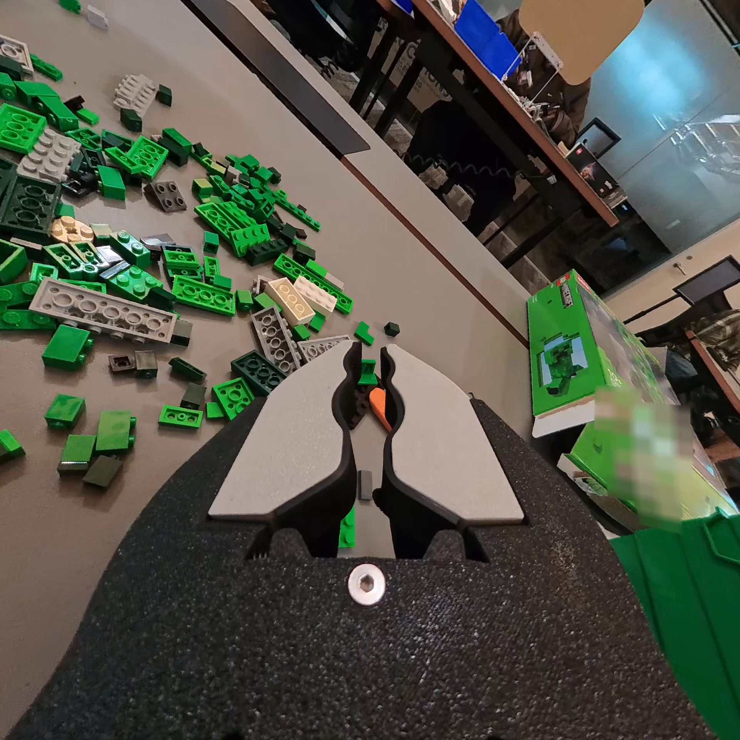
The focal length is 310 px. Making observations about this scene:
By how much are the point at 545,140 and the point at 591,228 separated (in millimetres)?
2728

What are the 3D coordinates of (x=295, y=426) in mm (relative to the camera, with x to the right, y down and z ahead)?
(-20, 15, 84)

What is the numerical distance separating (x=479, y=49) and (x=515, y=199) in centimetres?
215.6

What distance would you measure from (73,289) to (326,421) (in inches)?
5.34

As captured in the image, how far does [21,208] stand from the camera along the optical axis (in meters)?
0.139

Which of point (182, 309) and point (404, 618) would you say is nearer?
point (404, 618)

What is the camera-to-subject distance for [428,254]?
38.5 cm

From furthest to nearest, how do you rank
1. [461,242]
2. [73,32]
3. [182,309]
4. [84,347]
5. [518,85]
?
[518,85] → [461,242] → [73,32] → [182,309] → [84,347]

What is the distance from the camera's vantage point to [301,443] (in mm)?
79

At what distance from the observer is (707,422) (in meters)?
2.371

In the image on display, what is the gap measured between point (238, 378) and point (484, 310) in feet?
1.084

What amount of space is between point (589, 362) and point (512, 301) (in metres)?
0.189

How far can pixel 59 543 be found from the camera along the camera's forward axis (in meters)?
0.105

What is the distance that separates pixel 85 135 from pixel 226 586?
0.264 m

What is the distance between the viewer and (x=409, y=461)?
0.245ft

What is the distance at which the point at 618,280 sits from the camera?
3.375 meters

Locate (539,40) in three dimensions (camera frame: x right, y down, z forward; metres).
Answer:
(0.601, -1.171, 1.104)

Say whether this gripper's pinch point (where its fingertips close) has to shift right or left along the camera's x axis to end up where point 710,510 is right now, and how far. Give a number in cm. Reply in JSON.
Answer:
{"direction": "right", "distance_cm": 33.2}

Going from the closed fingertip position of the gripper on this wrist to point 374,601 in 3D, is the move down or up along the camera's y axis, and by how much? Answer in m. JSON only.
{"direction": "down", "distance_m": 0.046}

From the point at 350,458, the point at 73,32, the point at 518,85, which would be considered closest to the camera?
the point at 350,458

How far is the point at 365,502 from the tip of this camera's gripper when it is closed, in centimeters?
9.1

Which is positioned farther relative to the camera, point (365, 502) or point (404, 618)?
point (365, 502)

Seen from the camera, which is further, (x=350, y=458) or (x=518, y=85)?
(x=518, y=85)

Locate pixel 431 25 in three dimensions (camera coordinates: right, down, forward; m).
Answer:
(0.232, -1.299, 1.171)

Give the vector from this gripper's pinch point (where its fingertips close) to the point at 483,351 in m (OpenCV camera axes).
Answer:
(0.125, -0.011, 0.199)

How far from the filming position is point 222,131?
0.878 ft

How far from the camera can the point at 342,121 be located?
434 mm
